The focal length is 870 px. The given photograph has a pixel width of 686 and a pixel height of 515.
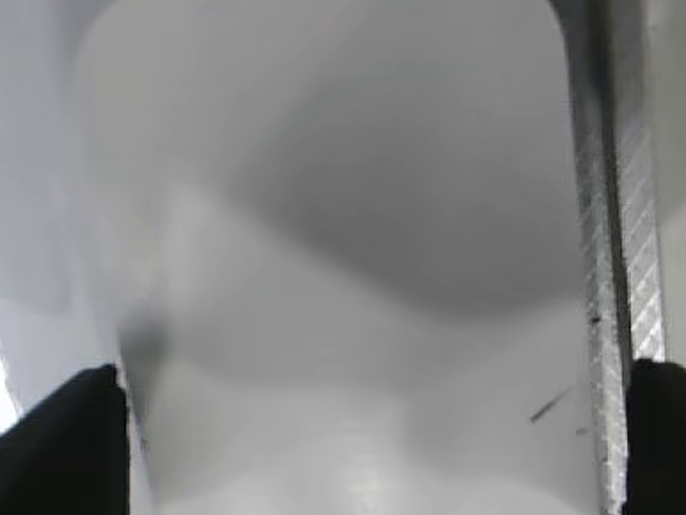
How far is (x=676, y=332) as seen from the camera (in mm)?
149

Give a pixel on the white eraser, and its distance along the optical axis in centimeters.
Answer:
(343, 199), 10.8 centimeters

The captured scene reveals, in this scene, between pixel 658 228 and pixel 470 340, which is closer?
pixel 470 340

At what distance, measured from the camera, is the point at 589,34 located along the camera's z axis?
12.5 centimetres

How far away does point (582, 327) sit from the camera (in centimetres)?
10.7

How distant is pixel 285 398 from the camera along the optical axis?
0.114 meters

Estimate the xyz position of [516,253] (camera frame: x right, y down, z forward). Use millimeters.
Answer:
(21, -1, 106)

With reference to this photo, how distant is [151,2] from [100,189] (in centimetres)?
2.4

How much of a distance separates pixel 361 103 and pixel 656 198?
6.1 centimetres

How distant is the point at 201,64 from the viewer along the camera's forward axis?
10.8 centimetres

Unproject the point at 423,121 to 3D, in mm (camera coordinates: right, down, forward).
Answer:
(10, -16, 105)

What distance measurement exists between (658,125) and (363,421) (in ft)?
0.225

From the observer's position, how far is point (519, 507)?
0.116m

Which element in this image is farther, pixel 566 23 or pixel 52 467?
pixel 566 23

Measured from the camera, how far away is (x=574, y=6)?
0.407 feet

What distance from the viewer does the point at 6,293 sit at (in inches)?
5.97

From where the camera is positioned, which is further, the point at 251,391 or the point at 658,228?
the point at 658,228

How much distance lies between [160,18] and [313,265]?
3.6 cm
